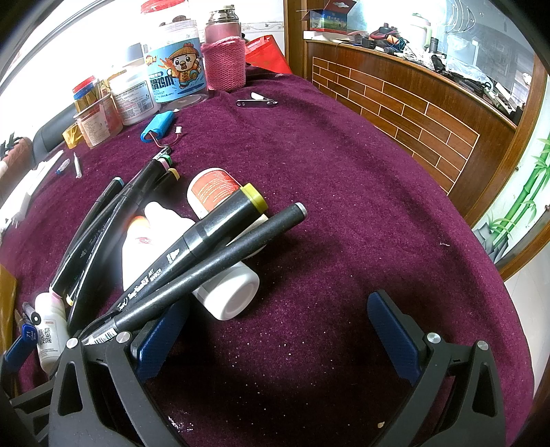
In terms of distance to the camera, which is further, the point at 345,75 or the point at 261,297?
the point at 345,75

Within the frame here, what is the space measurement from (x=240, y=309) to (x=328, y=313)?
1.86 inches

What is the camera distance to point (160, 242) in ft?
0.357

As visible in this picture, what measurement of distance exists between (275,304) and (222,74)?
14.98 inches

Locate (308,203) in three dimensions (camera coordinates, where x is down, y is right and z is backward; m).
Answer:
(-0.022, 0.024, -0.154)

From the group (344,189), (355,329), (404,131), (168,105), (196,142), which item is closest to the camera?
(355,329)

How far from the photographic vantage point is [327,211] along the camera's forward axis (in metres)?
0.149

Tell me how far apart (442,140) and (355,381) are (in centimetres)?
76.5

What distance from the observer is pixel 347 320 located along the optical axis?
104mm

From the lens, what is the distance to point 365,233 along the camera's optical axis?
0.450 ft

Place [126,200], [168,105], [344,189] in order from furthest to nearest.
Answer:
1. [168,105]
2. [344,189]
3. [126,200]

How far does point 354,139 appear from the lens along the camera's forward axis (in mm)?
198

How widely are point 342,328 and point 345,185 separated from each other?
113 mm

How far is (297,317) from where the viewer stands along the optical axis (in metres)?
0.107

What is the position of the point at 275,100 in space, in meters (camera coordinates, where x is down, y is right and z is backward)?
(-0.194, -0.002, -0.267)

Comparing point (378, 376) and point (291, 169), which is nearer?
point (378, 376)

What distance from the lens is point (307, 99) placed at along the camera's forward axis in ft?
0.848

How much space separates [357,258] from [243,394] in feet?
0.340

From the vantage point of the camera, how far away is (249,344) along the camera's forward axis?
0.098 meters

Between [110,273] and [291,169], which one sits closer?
[110,273]

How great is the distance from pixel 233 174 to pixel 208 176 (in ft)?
0.184

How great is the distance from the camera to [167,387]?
0.265 feet

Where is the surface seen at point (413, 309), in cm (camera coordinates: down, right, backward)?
(4.6, 8.3, -10.3)
